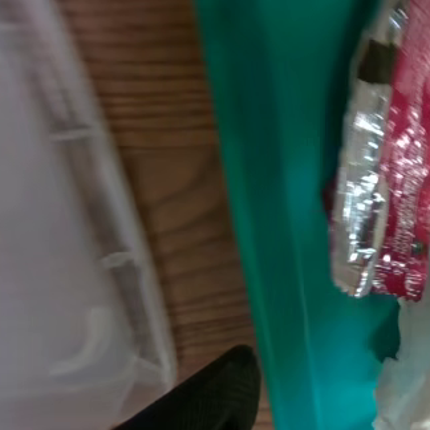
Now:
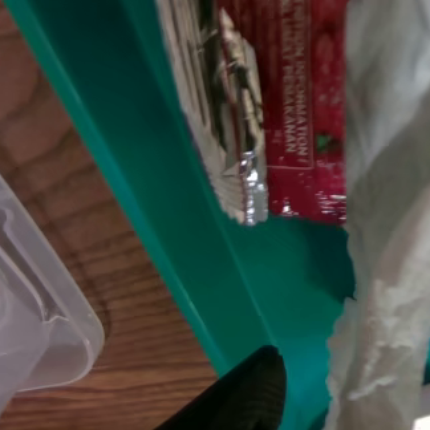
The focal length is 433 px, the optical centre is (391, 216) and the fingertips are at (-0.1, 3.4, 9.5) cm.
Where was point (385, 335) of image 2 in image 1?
out of view
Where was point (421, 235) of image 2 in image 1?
out of view
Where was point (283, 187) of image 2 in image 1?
[385, 274]
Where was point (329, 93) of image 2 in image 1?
[427, 217]
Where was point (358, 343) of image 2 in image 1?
[426, 387]
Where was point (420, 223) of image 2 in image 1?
out of view
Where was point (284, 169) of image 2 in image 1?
[389, 262]
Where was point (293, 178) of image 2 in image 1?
[393, 268]
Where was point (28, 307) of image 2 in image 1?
[125, 346]
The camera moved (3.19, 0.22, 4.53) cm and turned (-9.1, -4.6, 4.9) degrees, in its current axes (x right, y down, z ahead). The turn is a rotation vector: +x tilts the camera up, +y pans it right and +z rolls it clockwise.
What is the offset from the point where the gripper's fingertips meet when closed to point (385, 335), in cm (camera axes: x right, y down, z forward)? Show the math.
In image 1: out of view, so can't triangulate
Estimated depth ≈ 8.7 cm
Right of the camera = (x − centre x) × depth ÷ focal length = (385 − 391) × 8.7 ÷ 433 = -0.1 cm
Down from the camera = (y − centre y) × depth ÷ focal length = (335 − 216) × 8.7 ÷ 433 = 2.4 cm
Offset = (right, down, depth) − fingertips = (-0.1, 2.4, 8.7) − (-0.1, 3.4, 9.5) = (0.0, -1.0, -0.8) cm
Between the fingers? maybe
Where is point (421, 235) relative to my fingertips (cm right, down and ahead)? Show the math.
In image 1: out of view, so can't triangulate
Estimated depth ≈ 8.2 cm
Right of the camera = (x − centre x) × depth ÷ focal length = (421 − 391) × 8.2 ÷ 433 = 0.6 cm
Down from the camera = (y − centre y) × depth ÷ focal length = (235 − 216) × 8.2 ÷ 433 = 0.4 cm
Offset = (right, down, depth) − fingertips = (0.6, 0.4, 8.2) − (-0.1, 3.4, 9.5) = (0.7, -3.0, -1.3) cm
Between the fingers? no
